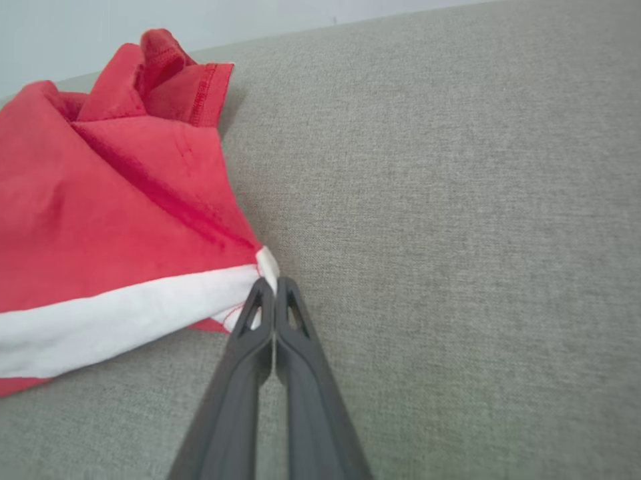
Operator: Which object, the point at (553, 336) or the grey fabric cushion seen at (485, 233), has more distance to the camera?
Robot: The more distant is the grey fabric cushion seen at (485, 233).
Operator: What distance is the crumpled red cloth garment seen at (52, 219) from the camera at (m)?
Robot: It's roughly 0.133 meters from the lens.
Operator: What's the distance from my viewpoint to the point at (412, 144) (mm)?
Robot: Around 178 millimeters.
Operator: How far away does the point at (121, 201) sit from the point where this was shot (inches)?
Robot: About 5.3 inches from the camera.
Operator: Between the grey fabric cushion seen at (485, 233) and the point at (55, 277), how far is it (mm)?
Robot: approx 184 millimeters
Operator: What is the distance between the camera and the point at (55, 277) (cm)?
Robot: Roughly 12.8 centimeters from the viewpoint.
